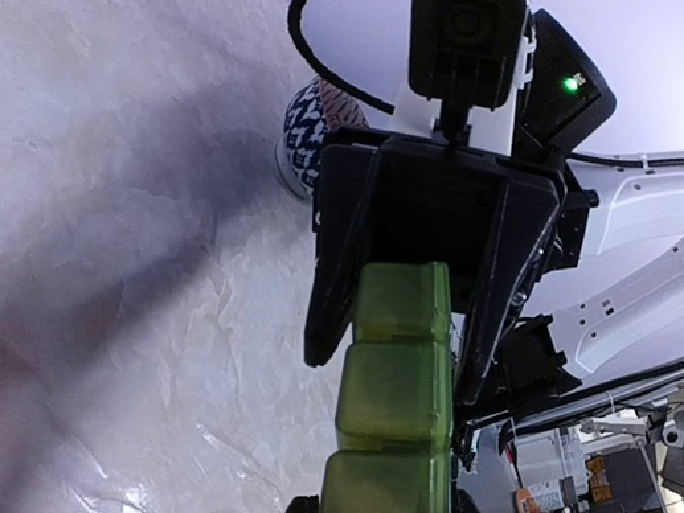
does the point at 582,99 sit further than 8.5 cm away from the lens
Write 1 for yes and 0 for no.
1
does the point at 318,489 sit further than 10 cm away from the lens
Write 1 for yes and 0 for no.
1
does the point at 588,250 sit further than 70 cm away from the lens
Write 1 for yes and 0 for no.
0
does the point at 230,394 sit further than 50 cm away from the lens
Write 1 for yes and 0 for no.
0
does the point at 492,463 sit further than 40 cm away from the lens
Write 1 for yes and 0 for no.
1
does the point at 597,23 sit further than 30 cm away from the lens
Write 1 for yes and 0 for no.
1
